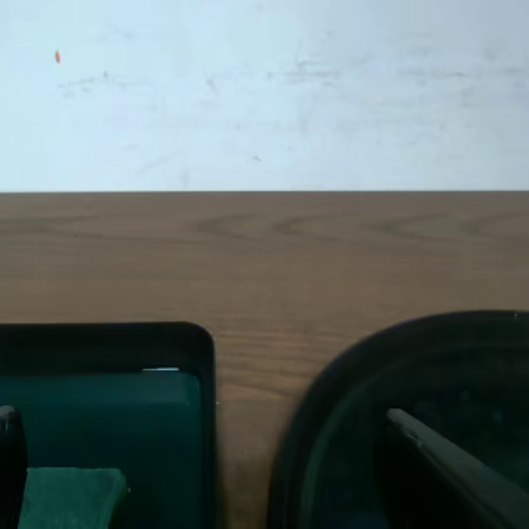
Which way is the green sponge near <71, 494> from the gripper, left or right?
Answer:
Hmm, left.
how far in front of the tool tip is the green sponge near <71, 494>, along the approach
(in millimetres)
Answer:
About 87 mm along the axis.
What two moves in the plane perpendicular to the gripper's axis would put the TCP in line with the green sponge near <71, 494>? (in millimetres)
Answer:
You'd move 62 mm to the left and 128 mm down.
